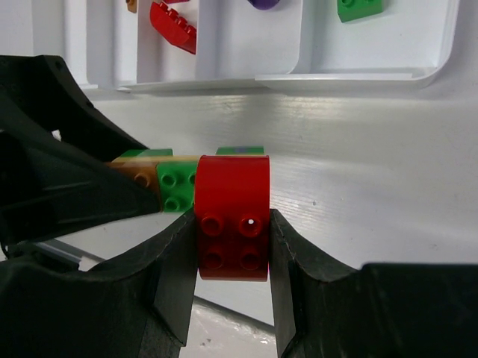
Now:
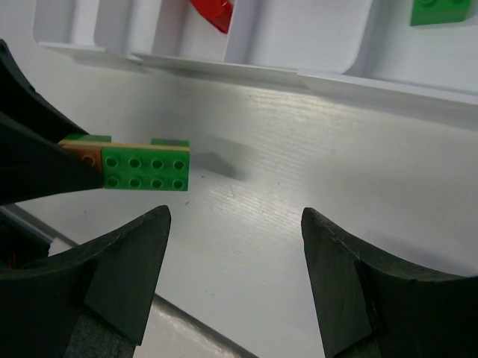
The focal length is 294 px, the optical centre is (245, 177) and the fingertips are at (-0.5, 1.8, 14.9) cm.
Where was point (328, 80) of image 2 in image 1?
[280, 80]
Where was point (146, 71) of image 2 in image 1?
[135, 98]
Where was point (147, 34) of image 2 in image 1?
[130, 67]
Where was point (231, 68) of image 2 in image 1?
[205, 83]
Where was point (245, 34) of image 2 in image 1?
[212, 53]
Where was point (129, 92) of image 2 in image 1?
[124, 118]
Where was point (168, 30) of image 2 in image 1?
[147, 60]
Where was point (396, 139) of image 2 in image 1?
[348, 117]
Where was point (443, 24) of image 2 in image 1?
[367, 18]
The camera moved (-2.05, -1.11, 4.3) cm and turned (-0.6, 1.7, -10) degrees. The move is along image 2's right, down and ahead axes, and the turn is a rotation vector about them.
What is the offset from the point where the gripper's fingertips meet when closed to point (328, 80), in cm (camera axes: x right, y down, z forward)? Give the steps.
Same point in image 1: (280, 80)
Lens distortion: small
Without the rotation = (280, 80) rotated by (0.6, -1.7, 10) degrees = (288, 84)
Shift in x = 288 - 328 = -40 px
Pixels from centre = 288 - 245 = 43 px
Depth = (focal length * move right - pixels from centre * move ahead) / shift = (294 * (-2.05) - 43 * 4.3) / (-40) = (-602.7 - 184.9) / (-40) = -787.6 / (-40) = 19.7 cm
Right of the camera = (x - centre x) * depth / focal length = (328 - 245) * 19.7 / 294 = 5.6 cm
Down from the camera = (y - centre y) * depth / focal length = (80 - 177) * 19.7 / 294 = -6.5 cm
Offset = (right, down, depth) - fingertips = (5.6, -6.5, 19.7) - (-0.5, 1.8, 14.9) = (6.1, -8.3, 4.8) cm
Would the fingertips close on that exact spot? no
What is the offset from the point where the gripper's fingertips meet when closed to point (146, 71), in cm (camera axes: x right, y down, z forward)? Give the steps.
Same point in image 1: (135, 98)
Lens distortion: small
Without the rotation = (135, 98) rotated by (0.6, -1.7, 10) degrees = (141, 75)
Shift in x = 141 - 146 = -5 px, too small to triangulate
Estimated depth: about 32.1 cm
Right of the camera = (x - centre x) * depth / focal length = (146 - 245) * 32.1 / 294 = -10.8 cm
Down from the camera = (y - centre y) * depth / focal length = (71 - 177) * 32.1 / 294 = -11.6 cm
Offset = (right, down, depth) - fingertips = (-10.8, -11.6, 32.1) - (-0.5, 1.8, 14.9) = (-10.3, -13.4, 17.2) cm
Would the fingertips close on that exact spot? no
